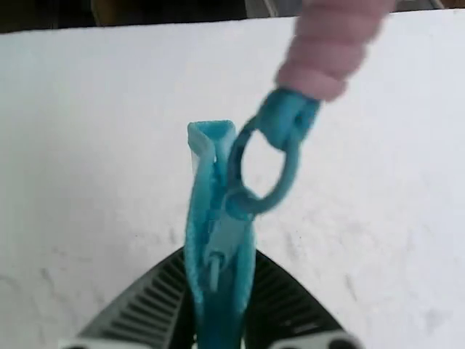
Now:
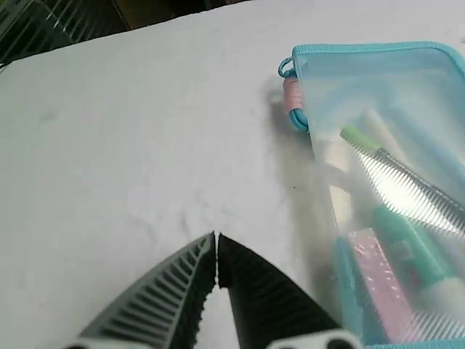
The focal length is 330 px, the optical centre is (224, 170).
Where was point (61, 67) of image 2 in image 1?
out of view
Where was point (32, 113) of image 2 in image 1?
out of view
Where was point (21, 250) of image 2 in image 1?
out of view
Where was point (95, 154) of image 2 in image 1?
out of view
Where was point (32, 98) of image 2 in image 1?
out of view
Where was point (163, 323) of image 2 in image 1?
on the gripper
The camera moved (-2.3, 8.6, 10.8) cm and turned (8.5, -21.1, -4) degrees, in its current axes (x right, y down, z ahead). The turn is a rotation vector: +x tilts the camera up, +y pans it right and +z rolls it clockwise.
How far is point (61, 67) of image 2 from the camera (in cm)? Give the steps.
Match in image 1: out of view, so can't triangulate
Depth by eye ≈ 35.5 cm
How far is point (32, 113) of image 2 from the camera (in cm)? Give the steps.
Match in image 1: out of view, so can't triangulate
Depth by eye ≈ 32.5 cm
